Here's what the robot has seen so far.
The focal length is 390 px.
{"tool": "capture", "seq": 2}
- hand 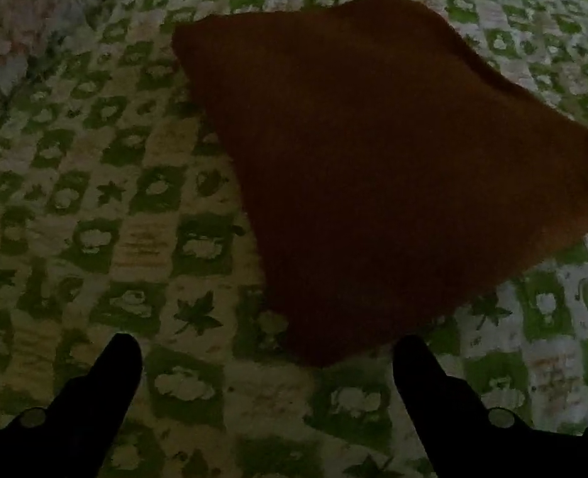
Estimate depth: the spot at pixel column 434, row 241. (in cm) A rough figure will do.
19 cm
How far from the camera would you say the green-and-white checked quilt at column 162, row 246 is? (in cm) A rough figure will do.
24 cm
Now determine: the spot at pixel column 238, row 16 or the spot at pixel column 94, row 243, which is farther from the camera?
the spot at pixel column 238, row 16
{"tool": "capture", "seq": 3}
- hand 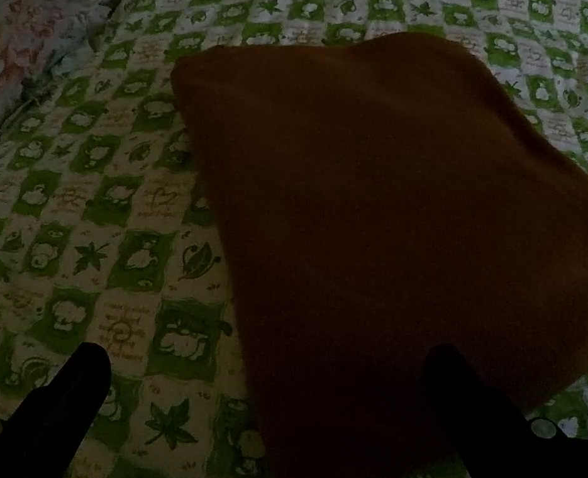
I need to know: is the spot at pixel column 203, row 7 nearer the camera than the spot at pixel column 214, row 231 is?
no
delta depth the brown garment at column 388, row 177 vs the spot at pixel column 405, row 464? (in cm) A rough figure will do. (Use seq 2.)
6 cm
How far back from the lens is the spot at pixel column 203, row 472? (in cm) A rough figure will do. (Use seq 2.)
15 cm
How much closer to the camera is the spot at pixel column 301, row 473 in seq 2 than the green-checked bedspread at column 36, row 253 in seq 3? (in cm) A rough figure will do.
9 cm
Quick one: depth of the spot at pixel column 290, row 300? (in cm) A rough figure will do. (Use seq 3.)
17 cm
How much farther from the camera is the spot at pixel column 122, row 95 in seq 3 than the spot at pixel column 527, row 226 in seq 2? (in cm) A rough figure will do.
14 cm
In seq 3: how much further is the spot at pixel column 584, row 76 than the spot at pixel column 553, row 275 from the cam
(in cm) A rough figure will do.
15 cm
